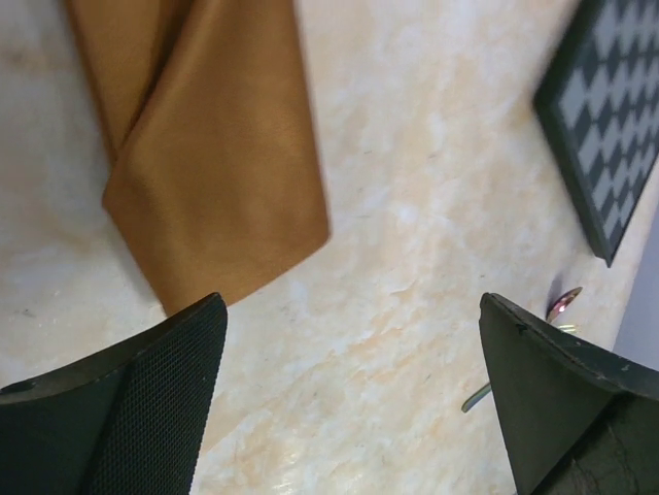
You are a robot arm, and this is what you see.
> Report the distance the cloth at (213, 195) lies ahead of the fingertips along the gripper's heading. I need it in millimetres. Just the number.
41
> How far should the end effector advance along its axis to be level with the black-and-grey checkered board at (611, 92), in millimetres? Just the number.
294
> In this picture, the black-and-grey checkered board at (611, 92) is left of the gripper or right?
right
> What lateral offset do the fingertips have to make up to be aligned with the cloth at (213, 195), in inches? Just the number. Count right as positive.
-2.1
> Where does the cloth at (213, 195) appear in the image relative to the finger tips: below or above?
above
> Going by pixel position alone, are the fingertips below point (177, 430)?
no
